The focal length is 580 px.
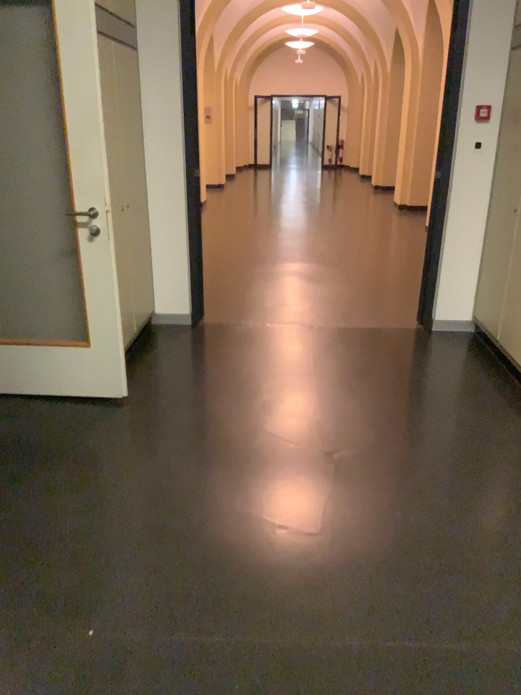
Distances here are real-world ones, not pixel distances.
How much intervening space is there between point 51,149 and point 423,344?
2.57m

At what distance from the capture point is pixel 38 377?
10.2ft

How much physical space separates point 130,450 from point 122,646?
107cm

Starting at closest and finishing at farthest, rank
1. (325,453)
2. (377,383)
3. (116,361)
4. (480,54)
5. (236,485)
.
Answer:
1. (236,485)
2. (325,453)
3. (116,361)
4. (377,383)
5. (480,54)

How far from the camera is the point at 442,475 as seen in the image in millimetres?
2480

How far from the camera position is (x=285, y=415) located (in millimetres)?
2988

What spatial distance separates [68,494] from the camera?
2332mm

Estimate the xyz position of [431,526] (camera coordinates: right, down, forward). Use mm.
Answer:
(644, 698, 2170)

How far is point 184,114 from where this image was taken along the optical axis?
3863 mm

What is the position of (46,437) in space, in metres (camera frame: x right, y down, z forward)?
(-1.02, 0.46, 2.76)

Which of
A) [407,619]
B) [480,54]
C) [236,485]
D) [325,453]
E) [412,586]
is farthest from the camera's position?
[480,54]

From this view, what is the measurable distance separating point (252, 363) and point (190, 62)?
2002 mm

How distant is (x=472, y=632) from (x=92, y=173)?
7.71ft

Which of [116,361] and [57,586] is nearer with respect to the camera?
[57,586]

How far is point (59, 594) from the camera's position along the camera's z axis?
1.85m

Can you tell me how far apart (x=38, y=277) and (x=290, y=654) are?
2243 millimetres

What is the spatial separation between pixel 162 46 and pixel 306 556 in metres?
3.41

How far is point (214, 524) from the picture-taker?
2.18 meters

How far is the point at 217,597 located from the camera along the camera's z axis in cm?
184

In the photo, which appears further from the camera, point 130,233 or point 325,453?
point 130,233

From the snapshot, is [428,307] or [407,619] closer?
[407,619]

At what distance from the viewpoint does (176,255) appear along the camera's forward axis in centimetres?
417

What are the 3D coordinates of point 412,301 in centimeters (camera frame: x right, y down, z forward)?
(125, -32, 475)
